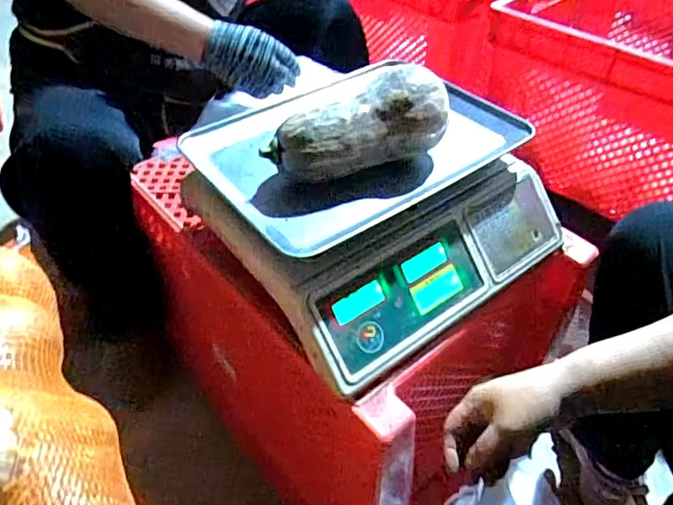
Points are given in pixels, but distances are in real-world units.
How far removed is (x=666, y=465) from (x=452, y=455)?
0.42 m

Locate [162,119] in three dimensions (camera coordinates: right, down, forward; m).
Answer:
(-0.313, -0.239, 0.939)

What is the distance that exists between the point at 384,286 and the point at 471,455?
0.543 ft

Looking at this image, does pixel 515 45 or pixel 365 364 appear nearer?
pixel 365 364

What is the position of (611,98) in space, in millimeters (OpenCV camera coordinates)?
(454, -254, 864)

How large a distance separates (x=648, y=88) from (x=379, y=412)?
2.274 feet

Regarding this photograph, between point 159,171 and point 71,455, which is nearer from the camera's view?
point 71,455

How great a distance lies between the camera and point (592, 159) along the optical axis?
3.103ft

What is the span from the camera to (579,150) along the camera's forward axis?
951mm

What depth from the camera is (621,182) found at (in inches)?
36.45

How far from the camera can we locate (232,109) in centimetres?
82.7

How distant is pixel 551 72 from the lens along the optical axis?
908 millimetres

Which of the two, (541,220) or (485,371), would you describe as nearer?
(541,220)

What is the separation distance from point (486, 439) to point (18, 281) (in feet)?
1.65

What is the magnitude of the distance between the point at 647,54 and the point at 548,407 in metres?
0.67

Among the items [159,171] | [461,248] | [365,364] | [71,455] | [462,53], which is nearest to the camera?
[71,455]

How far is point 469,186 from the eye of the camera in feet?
1.81

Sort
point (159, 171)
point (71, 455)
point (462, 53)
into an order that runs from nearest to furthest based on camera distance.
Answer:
point (71, 455)
point (159, 171)
point (462, 53)

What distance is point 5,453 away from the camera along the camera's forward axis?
376 mm

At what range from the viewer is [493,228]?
1.823ft

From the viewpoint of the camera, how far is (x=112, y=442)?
0.46 m

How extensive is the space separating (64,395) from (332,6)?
0.87 metres

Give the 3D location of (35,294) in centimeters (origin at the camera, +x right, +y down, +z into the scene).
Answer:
(-32.7, 4.6, 57.0)
